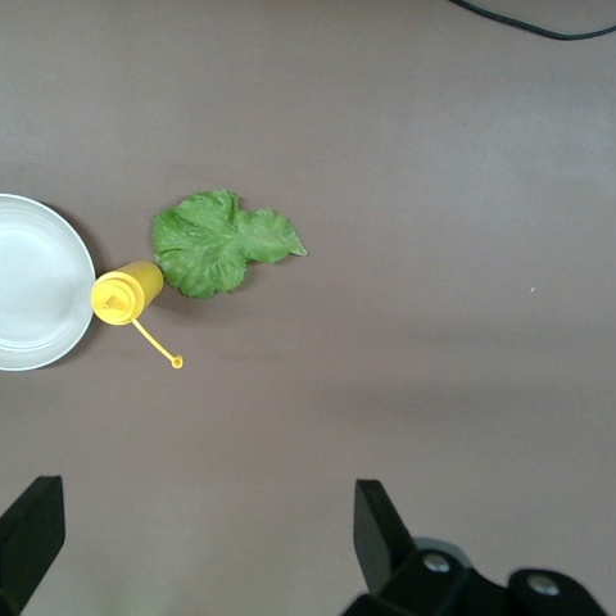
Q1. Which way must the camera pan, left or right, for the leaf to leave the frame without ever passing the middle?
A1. right

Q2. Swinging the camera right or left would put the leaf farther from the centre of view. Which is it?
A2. right

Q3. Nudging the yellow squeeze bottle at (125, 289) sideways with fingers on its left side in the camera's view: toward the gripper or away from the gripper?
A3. toward the gripper

